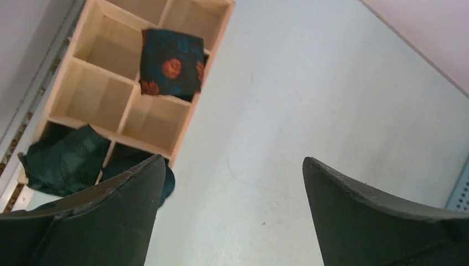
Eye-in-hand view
What lateral offset do the fingertips have to make up to be aligned with the fabric at (x=171, y=60)?
2.8 inches left
Going 14 inches along the direction the fingers point: short of the fabric at (x=171, y=60) still? Yes or no?
No
